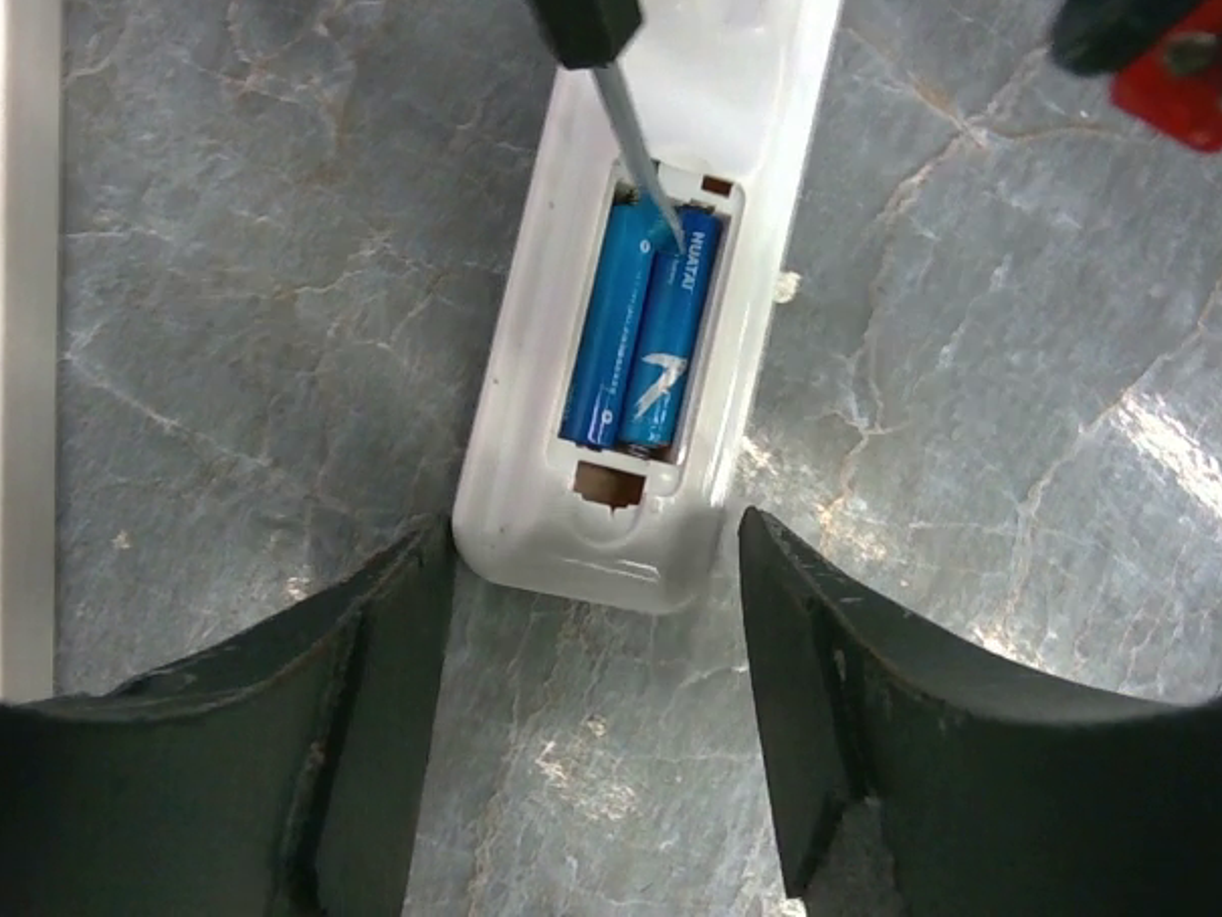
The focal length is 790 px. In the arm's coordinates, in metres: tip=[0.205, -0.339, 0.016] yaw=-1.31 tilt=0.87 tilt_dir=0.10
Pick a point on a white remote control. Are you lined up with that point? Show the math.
White remote control: pixel (711, 39)
Spot straight below the gripper: (593, 537)
Offset right in the image ≈ 0.020 m
Offset up in the image ≈ 0.090 m
Image right, in the arm's axes = (cos(yaw), sin(yaw)) = (cos(-1.31), sin(-1.31)) = (0.258, -0.966)
Image up, in the arm's axes = (-sin(yaw), cos(yaw)) = (0.966, 0.258)
Move = offset right * image right + offset up * image up = 0.020 * (0.258, -0.966) + 0.090 * (0.966, 0.258) = (0.092, 0.004) m
Target = tip + move = (0.205, -0.339) + (0.092, 0.004) = (0.297, -0.335) m
Length of the move = sqrt(0.092^2 + 0.004^2) = 0.092 m
Lined up (within 0.02 m)? 0.092 >= 0.02, so no
